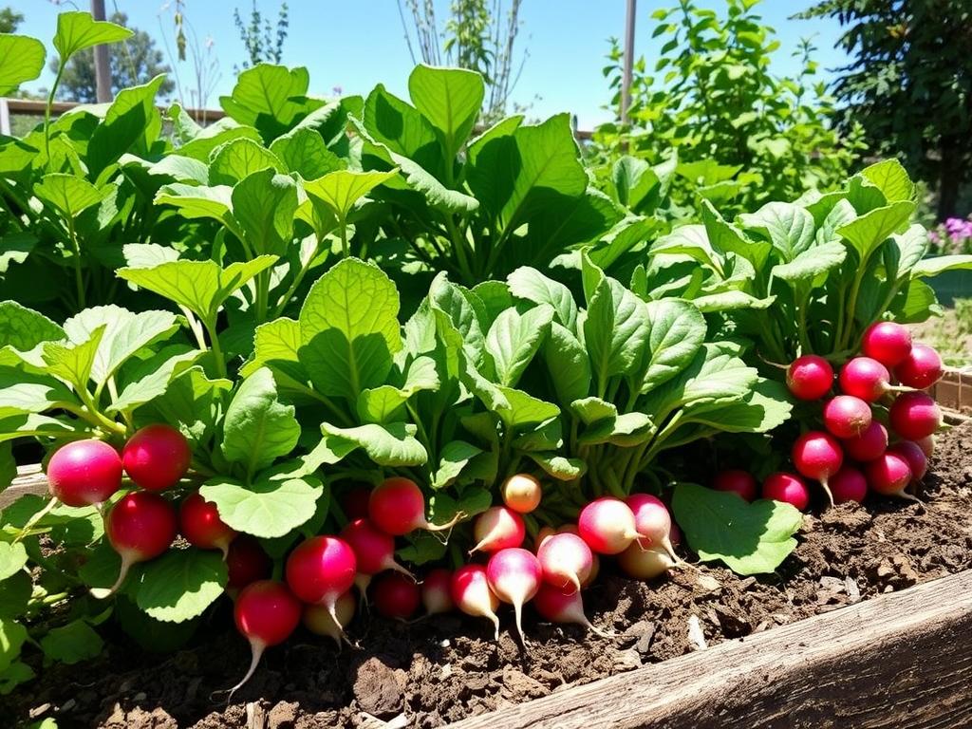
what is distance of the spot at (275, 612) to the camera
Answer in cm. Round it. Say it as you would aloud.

fifty-nine centimetres

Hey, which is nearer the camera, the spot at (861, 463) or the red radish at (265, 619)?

the red radish at (265, 619)

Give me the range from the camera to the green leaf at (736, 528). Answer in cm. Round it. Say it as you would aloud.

seventy-one centimetres

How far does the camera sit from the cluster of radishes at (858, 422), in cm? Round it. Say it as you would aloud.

seventy-four centimetres

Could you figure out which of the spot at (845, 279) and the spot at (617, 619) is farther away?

the spot at (845, 279)

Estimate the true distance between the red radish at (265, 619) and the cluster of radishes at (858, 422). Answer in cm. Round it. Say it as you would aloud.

forty-two centimetres

